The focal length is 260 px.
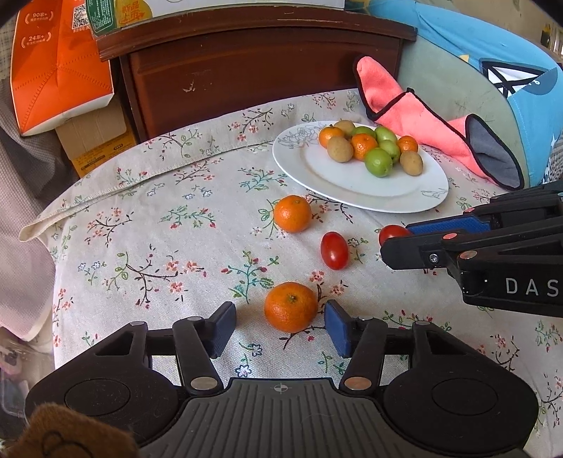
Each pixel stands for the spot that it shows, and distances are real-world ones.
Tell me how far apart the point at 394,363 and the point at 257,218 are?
0.512 feet

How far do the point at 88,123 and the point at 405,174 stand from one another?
46.5 centimetres

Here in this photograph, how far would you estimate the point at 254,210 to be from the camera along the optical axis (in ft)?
0.75

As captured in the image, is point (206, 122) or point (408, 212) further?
point (206, 122)

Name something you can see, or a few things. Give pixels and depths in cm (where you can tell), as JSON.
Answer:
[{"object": "pink cloth", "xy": [422, 120], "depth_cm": 34.3}, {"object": "orange box", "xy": [56, 67]}, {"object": "dark wooden cabinet", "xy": [260, 67], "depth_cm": 28.4}, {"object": "loose cherry tomato", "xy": [334, 250], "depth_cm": 18.2}, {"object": "white plate", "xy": [352, 183], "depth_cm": 25.1}, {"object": "cardboard box", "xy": [99, 141], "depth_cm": 33.6}]

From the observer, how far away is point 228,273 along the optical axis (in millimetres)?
189

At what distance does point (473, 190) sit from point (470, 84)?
193mm

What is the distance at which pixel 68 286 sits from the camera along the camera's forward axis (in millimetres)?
173

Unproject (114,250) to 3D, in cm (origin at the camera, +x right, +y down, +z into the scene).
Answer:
(-14.8, 0.6, 19.9)

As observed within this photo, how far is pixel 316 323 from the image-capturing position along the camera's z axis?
0.533 ft

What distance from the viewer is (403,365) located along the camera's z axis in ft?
0.45

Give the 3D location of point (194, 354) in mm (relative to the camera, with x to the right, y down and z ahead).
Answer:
(-28, 35, 75)

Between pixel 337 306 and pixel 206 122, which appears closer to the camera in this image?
pixel 337 306

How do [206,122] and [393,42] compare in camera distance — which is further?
[393,42]

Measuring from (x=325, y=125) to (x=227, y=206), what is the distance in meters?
0.20

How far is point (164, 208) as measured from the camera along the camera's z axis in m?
0.23

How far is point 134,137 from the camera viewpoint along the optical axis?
0.39 m

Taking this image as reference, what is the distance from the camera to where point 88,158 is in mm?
354
